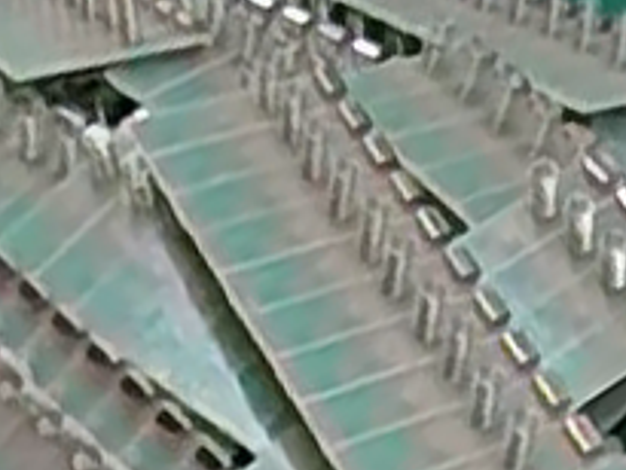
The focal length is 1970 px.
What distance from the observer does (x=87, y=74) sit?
0.31 meters

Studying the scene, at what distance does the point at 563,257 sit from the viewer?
0.892 ft

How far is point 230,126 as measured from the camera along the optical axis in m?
0.28

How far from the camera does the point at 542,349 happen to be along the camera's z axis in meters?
0.26

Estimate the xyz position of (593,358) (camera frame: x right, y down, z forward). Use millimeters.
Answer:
(37, 16, 260)

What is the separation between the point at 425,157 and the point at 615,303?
1.59 inches

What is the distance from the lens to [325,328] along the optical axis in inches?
10.20

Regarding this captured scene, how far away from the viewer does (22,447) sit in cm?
26.1

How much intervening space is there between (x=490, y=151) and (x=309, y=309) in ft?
0.15

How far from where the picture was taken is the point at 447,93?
0.990ft

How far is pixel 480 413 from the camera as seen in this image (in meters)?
0.25

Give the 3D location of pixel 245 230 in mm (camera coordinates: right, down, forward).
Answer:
(-9, -1, 272)

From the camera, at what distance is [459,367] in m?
0.25

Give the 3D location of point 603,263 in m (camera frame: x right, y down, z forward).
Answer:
(0.040, 0.004, 0.267)
